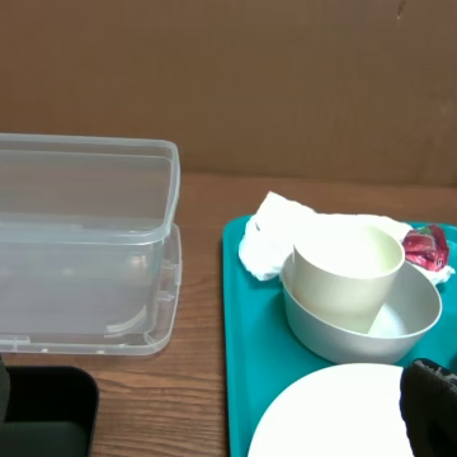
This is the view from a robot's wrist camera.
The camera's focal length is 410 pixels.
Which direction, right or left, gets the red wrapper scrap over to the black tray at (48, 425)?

left

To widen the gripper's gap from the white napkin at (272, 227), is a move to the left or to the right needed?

left

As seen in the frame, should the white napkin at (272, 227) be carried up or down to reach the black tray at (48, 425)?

down

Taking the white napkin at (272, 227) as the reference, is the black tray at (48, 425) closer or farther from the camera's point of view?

closer

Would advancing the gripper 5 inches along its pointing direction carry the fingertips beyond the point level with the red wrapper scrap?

no

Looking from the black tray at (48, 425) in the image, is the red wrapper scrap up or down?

up

